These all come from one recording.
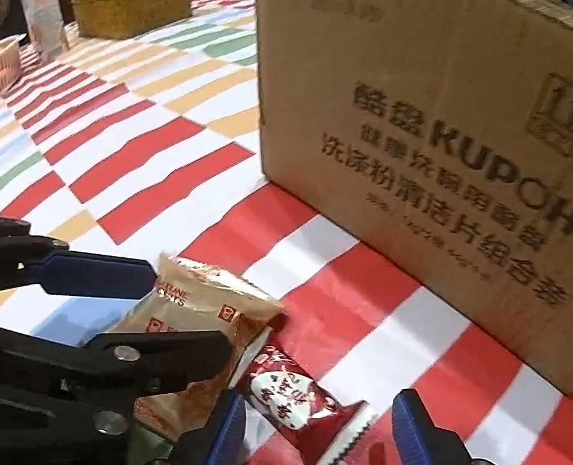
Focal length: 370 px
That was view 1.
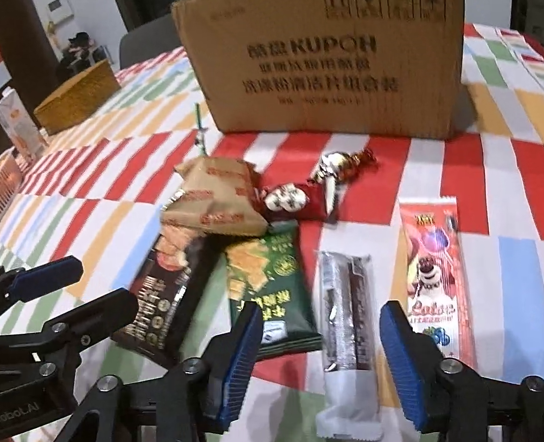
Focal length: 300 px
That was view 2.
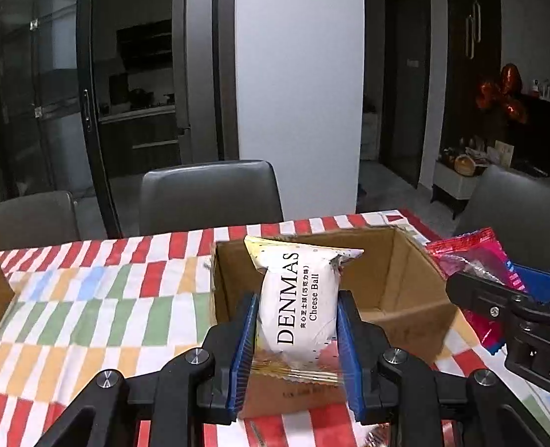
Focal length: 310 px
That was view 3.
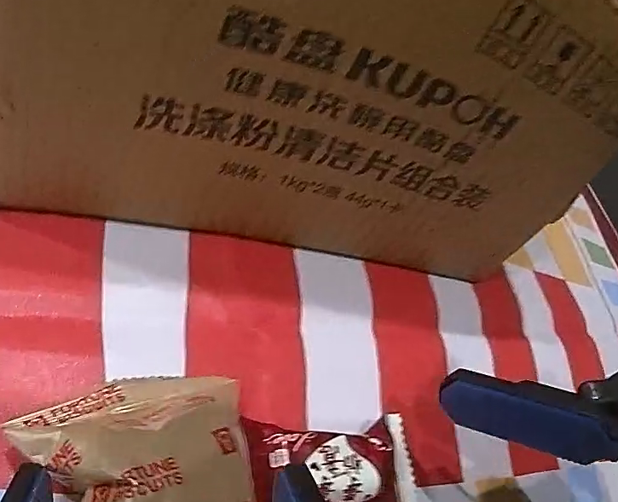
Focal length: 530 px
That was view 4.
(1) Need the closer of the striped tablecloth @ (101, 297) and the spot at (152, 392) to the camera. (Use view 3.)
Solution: the spot at (152, 392)
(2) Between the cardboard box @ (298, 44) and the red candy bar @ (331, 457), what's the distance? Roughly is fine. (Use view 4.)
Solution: 0.12m
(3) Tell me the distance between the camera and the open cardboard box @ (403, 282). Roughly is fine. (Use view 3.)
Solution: 0.37m
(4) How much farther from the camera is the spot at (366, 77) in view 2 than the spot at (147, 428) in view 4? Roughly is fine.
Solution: 0.09m
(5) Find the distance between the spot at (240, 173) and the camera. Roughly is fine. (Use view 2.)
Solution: 0.21m
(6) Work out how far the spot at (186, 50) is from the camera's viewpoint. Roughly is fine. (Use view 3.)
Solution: 1.33m
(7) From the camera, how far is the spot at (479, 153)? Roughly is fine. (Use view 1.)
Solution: 0.12m
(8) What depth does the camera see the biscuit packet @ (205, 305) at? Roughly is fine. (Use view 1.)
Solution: 0.15m
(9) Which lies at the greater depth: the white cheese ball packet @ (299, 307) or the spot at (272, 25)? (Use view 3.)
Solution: the spot at (272, 25)
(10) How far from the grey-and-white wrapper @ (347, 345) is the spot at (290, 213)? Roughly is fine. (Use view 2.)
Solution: 0.10m
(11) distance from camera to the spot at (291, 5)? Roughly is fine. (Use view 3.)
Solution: 1.09m
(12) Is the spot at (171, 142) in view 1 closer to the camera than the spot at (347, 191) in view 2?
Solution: no
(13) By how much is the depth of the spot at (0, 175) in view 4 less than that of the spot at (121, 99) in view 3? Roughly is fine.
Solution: 2.97m
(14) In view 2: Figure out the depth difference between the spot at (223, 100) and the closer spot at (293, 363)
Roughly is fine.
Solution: 0.13m
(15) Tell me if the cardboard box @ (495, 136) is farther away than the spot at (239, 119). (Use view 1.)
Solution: no
